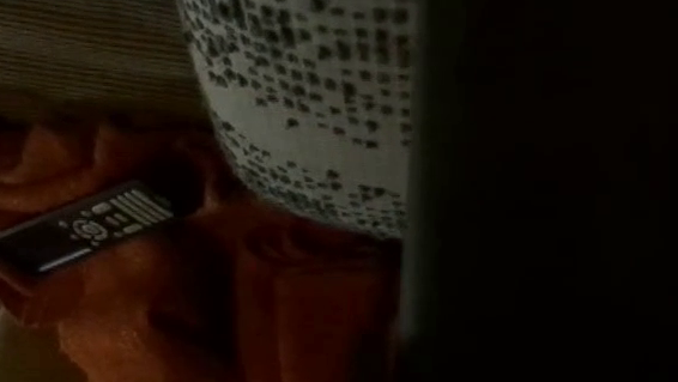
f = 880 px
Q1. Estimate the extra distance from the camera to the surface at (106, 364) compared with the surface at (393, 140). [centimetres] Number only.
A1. 40

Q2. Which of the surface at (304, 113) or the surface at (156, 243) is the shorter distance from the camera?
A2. surface at (304, 113)

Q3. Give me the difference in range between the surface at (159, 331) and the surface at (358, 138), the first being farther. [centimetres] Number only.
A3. 36

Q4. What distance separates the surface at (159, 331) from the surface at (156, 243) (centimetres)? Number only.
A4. 7

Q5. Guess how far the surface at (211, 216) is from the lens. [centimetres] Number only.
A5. 67

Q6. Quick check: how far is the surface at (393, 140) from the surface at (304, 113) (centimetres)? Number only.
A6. 4

